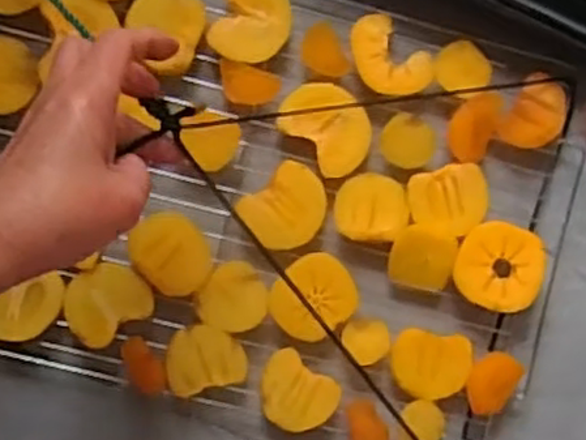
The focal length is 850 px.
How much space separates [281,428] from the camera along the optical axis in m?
0.574

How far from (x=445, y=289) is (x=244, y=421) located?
0.164 m

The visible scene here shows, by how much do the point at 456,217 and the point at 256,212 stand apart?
13.4cm

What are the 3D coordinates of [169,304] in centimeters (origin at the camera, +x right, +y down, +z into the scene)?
(-8.2, 5.7, 57.3)

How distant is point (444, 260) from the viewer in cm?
57.0

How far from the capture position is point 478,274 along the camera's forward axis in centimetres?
56.9

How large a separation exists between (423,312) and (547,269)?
0.093m

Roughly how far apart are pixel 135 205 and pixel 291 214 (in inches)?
7.48

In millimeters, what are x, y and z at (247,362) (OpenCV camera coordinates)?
(-31, 96, 577)

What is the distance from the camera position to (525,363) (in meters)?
0.592

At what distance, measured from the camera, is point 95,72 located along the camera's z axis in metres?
0.397

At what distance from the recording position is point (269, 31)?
562 mm

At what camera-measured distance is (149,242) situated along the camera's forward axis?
56.8 cm

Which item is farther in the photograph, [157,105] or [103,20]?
[103,20]

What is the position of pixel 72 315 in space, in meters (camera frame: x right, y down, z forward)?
(-0.145, 0.063, 0.571)

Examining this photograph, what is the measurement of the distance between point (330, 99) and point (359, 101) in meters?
0.019

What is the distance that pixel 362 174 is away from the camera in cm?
56.8

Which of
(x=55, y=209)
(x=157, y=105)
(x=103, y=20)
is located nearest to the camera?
(x=55, y=209)

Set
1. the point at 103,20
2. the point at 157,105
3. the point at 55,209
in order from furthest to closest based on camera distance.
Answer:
the point at 103,20 > the point at 157,105 > the point at 55,209

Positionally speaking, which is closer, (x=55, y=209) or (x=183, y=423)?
(x=55, y=209)

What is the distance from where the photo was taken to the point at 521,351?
59.0 cm

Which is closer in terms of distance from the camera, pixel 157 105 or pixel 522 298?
pixel 157 105

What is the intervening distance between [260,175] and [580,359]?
263mm
